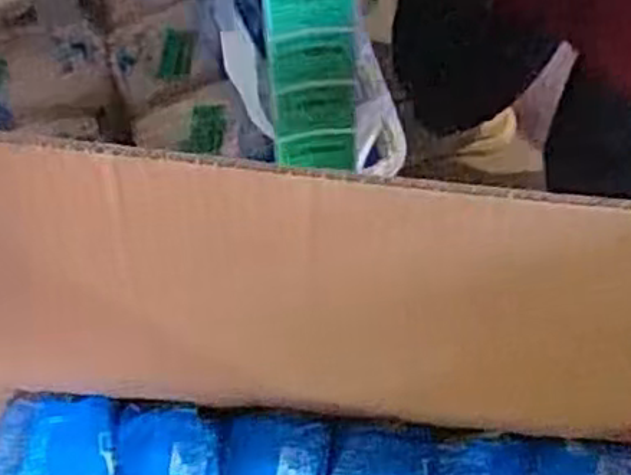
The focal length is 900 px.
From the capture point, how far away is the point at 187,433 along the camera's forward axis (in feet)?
1.91

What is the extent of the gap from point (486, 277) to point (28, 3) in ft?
1.64

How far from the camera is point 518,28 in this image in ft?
2.46

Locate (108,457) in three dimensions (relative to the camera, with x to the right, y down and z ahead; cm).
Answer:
(-13.4, 14.3, 58.4)

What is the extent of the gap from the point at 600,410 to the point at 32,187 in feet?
1.05

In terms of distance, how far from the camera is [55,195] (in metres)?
0.42

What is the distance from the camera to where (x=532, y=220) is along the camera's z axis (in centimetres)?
39.9

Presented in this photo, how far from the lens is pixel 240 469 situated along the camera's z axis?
0.57 metres

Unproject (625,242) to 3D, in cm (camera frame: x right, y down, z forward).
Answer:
(13.9, 0.3, 39.8)

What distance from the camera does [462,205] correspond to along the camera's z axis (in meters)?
0.40

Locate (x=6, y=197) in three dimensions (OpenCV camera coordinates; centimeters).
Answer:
(-13.9, -1.6, 42.4)

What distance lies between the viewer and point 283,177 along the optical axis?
401 millimetres

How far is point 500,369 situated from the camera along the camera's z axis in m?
0.48

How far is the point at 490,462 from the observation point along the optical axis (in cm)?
57.1
